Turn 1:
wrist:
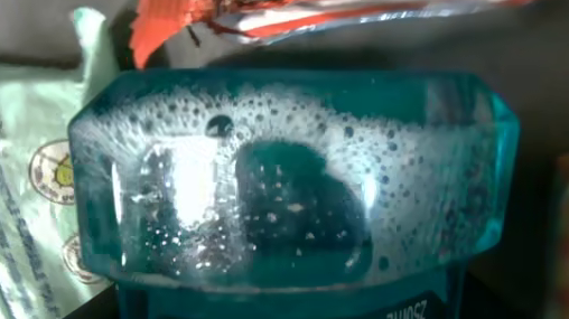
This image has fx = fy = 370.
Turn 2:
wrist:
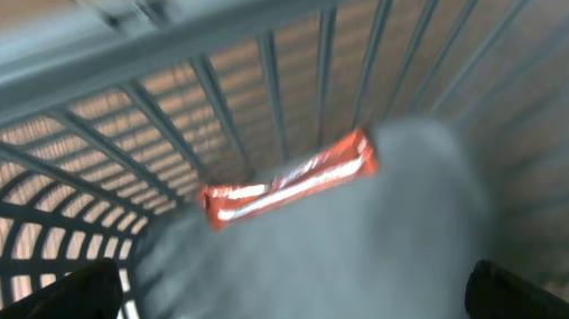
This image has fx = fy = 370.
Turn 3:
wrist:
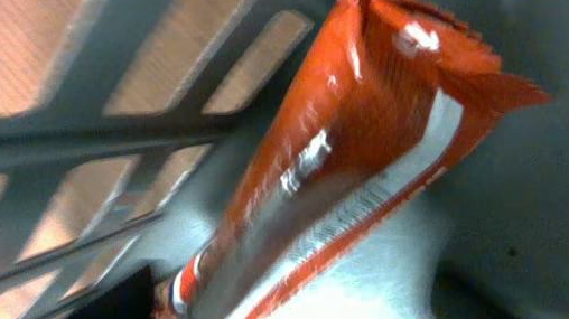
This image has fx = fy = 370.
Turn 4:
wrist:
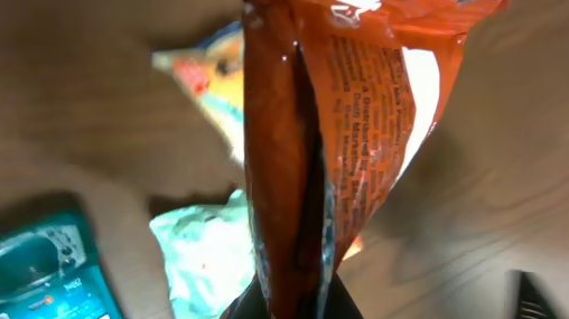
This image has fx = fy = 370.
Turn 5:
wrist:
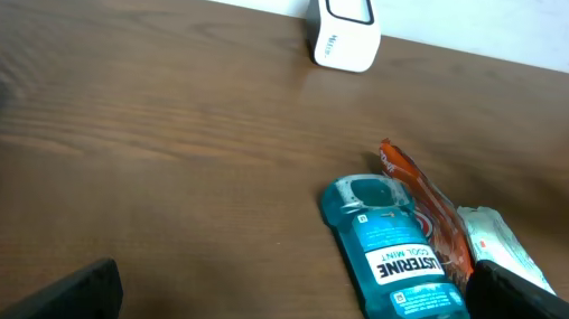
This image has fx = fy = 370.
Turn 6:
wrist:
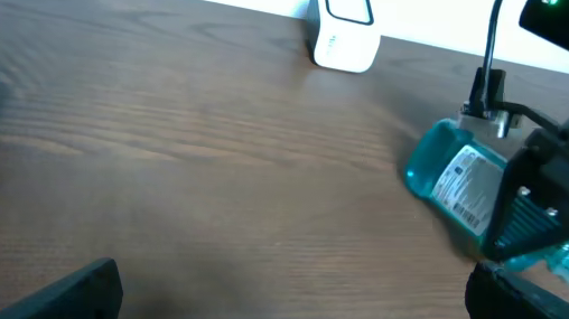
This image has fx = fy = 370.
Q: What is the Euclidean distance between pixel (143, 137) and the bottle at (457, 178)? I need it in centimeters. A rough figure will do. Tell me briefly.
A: Approximately 27 cm.
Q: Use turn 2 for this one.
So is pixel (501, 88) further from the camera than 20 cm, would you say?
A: yes
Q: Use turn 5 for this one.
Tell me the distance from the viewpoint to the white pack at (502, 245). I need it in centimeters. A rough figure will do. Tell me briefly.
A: Looks like 30 cm.
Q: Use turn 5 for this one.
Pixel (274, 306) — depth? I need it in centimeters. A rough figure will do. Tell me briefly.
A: 24 cm, roughly.
